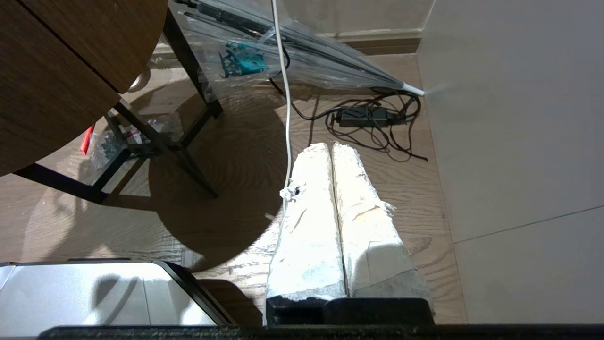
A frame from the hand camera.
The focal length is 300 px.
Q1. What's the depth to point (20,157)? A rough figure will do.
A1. 263 millimeters

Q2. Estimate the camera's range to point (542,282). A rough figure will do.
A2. 388 millimeters

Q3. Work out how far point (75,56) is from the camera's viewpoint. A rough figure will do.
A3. 246 millimeters

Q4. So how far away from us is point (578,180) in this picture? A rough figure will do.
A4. 334 millimeters

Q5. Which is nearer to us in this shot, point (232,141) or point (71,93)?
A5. point (71,93)

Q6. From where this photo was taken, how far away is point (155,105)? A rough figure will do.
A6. 879 millimeters

